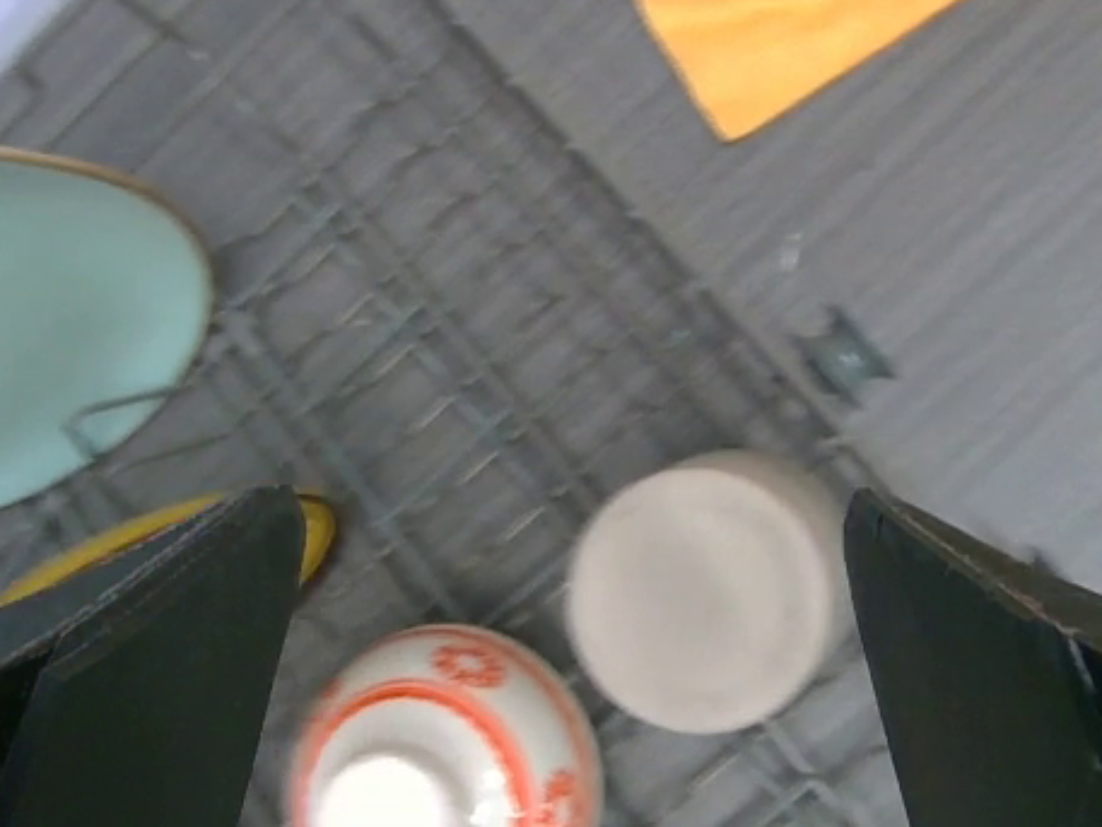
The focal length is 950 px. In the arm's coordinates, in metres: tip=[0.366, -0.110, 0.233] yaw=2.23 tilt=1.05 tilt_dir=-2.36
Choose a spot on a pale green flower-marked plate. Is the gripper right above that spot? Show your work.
Pale green flower-marked plate: pixel (8, 290)
Spot straight below the gripper: (643, 519)
Error right in the image: about -0.226 m
Error up in the image: about 0.082 m
Image right, in the arm's axes = (cos(yaw), sin(yaw)) = (cos(2.23), sin(2.23)) = (-0.612, 0.790)
Image up, in the arm's axes = (-sin(yaw), cos(yaw)) = (-0.790, -0.612)
Move = error right * image right + error up * image up = -0.226 * (-0.612, 0.790) + 0.082 * (-0.790, -0.612) = (0.074, -0.229) m
Target = tip + move = (0.366, -0.110) + (0.074, -0.229) = (0.440, -0.339) m
Length of the move = sqrt(0.074^2 + (-0.229)^2) = 0.241 m
Lined up (within 0.02 m)? 0.241 >= 0.02, so no
